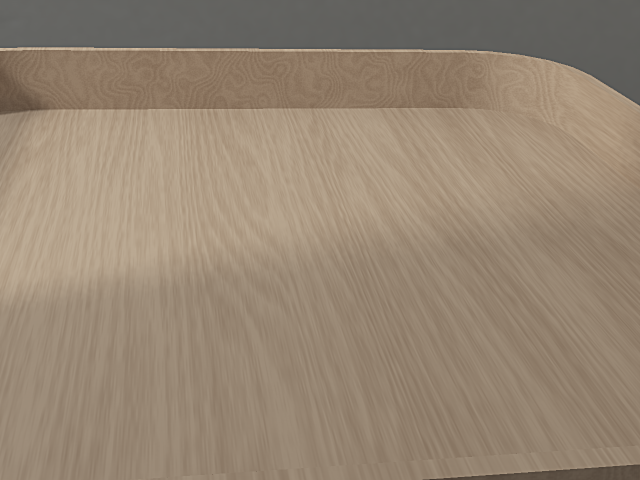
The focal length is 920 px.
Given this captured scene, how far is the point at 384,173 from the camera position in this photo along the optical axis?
1.136 feet

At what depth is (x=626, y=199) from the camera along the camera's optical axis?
33.3cm

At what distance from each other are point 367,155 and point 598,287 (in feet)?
0.407

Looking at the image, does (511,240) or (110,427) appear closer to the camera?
(110,427)

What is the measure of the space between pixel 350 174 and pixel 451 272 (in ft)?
0.274

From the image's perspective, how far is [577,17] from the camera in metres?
0.663

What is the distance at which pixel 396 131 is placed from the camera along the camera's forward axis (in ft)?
1.291

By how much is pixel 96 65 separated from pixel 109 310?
0.183 meters

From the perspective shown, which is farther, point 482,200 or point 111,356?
point 482,200

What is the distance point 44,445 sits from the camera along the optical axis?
19.1cm

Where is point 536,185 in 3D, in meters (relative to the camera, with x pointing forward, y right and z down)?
(0.342, 0.081, -0.020)

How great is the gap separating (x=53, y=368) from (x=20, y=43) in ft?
1.151

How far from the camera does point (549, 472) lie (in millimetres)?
150

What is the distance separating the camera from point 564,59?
0.542 metres

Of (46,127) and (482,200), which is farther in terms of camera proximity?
(46,127)

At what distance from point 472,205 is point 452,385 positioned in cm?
11.5

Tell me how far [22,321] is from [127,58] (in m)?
0.188

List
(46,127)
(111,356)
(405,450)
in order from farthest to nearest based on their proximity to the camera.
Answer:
(46,127)
(111,356)
(405,450)

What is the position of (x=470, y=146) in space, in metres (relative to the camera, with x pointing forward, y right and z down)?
(0.380, 0.062, -0.039)

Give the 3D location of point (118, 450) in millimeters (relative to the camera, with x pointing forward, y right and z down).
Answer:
(191, -42, 44)

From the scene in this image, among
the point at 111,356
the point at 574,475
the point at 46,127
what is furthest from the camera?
the point at 46,127

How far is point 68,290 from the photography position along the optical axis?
0.829 feet

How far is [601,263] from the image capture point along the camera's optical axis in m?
0.283
